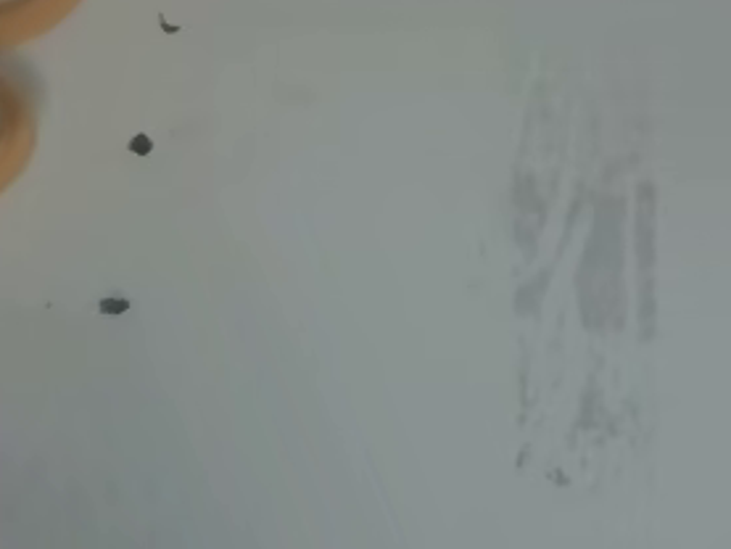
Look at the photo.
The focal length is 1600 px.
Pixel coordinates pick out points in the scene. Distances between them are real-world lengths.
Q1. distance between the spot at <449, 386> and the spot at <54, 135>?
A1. Close to 6.5 in.

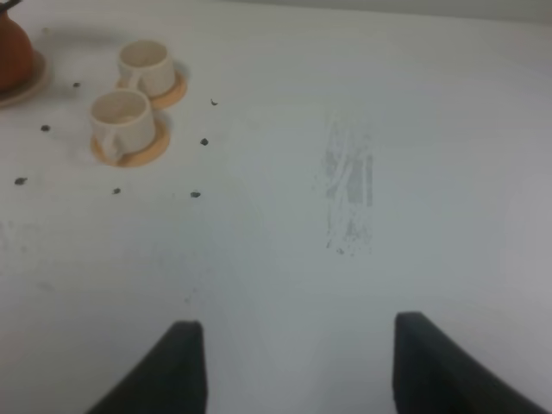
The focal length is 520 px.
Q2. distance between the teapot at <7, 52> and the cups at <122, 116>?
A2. Close to 5.3 in.

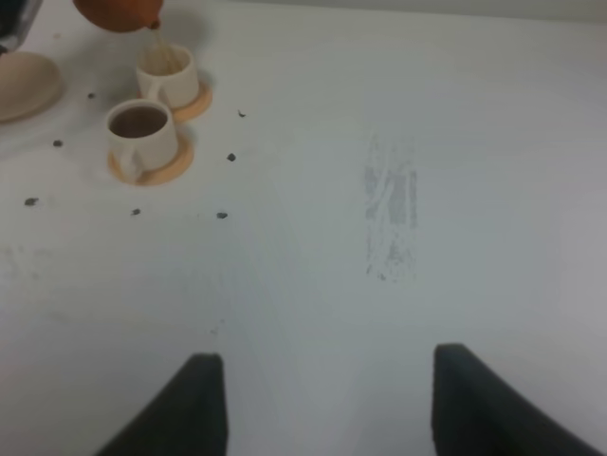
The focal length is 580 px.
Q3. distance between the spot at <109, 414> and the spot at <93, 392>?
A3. Close to 0.8 in.

